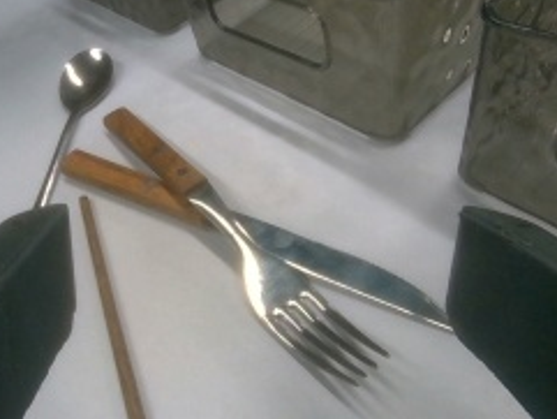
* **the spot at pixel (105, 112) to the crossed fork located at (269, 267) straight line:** 0.16 meters.
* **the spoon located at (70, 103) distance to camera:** 0.30 meters.
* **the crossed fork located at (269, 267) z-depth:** 0.21 meters.
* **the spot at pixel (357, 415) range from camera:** 0.17 meters.
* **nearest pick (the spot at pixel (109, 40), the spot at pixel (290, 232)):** The spot at pixel (290, 232).
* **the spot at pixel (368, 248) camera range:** 0.21 meters.
